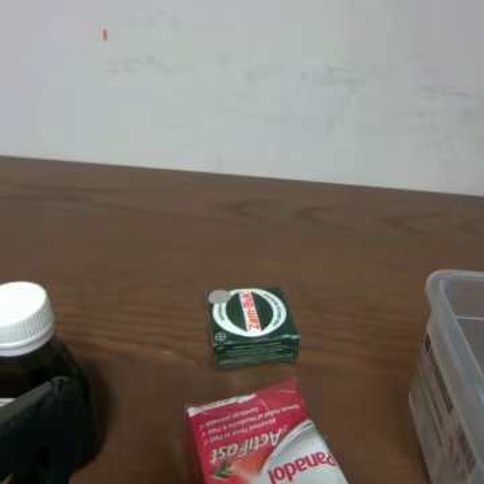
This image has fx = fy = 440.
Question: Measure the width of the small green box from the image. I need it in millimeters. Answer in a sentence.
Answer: Width-wise, the small green box comes in at 63 millimeters.

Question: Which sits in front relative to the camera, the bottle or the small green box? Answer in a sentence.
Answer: Weighing the bottle against the small green box for camera distance, the nearer is the bottle.

